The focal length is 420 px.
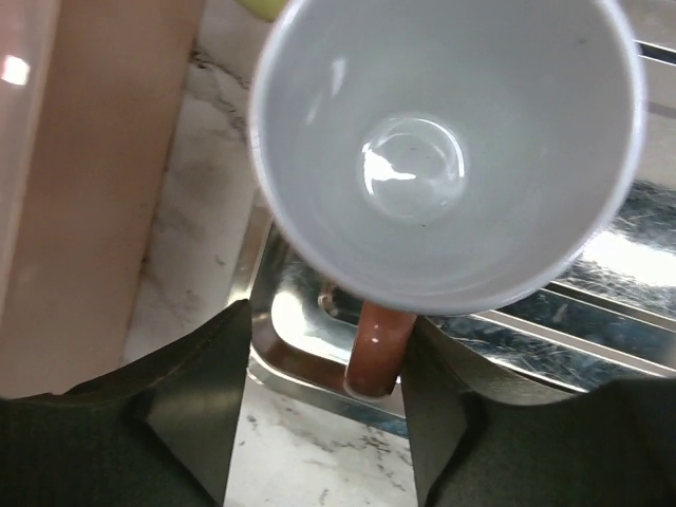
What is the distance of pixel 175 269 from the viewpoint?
0.205 metres

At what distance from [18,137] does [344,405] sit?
6.42 inches

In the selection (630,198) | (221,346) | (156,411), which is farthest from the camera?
(630,198)

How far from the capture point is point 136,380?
0.079 m

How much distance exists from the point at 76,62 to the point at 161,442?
0.304 ft

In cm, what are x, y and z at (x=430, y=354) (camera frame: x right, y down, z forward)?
(2.1, 2.2, 9.7)

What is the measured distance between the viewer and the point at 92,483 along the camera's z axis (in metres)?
0.059

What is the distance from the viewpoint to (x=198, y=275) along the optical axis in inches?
8.04

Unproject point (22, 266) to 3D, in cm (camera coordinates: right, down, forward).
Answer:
(-8.0, 0.2, 10.3)

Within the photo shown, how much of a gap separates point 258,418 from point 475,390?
164mm

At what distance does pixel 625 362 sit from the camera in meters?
0.187

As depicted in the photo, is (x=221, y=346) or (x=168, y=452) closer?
(x=168, y=452)

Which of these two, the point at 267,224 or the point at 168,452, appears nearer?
the point at 168,452

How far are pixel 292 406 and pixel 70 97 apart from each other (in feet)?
0.527

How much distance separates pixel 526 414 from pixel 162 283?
19.5 cm

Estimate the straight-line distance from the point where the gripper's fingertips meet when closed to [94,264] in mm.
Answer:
86

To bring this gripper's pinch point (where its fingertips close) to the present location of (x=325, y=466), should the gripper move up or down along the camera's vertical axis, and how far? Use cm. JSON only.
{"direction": "down", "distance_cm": 8.6}

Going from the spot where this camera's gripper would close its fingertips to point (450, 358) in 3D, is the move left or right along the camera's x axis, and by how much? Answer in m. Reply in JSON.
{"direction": "right", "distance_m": 0.031}

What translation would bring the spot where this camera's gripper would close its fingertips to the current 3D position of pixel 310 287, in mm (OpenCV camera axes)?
(-8, -5, 50)

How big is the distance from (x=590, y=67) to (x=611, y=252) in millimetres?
124

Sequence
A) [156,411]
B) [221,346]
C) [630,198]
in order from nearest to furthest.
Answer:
[156,411]
[221,346]
[630,198]

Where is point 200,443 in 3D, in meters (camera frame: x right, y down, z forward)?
(-0.033, 0.042, 0.095)

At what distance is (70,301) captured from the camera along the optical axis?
0.456ft

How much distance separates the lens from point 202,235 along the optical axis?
0.662ft

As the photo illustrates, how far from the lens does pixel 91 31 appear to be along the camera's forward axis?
4.12 inches

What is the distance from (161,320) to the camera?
0.209 metres

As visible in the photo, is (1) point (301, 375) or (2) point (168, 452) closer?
(2) point (168, 452)
